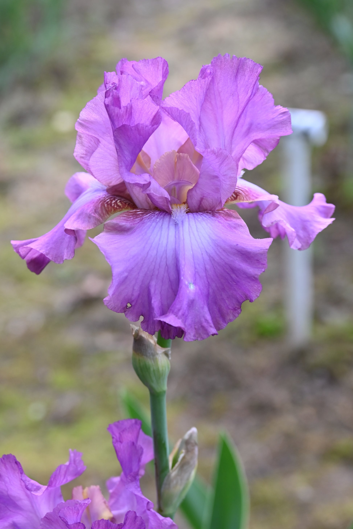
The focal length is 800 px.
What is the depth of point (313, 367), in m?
0.963
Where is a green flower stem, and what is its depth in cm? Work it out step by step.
Location: (160, 432)
Endpoints: (159, 332), (162, 514)
Size in pixels = √((162 − 159)² + (514 − 332)²) = 182 px
True size ≈ 8.8 cm
Depth = focal length × true size ÷ size in pixels = 800 × 8.8 ÷ 182 = 38.7 cm
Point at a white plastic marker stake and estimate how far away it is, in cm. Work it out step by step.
Location: (299, 195)
Endpoints: (297, 347), (304, 110)
Size in pixels = √((304 − 297)² + (347 − 110)²) = 237 px
True size ≈ 27.4 cm
Depth = focal length × true size ÷ size in pixels = 800 × 27.4 ÷ 237 = 92.5 cm
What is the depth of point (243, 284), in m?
0.340
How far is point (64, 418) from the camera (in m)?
0.898
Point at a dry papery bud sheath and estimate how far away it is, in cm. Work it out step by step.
Location: (179, 472)
Endpoints: (167, 515), (193, 428)
Size in pixels = √((193 − 167)² + (515 − 428)²) = 91 px
True size ≈ 4.5 cm
Depth = focal length × true size ÷ size in pixels = 800 × 4.5 ÷ 91 = 39.6 cm
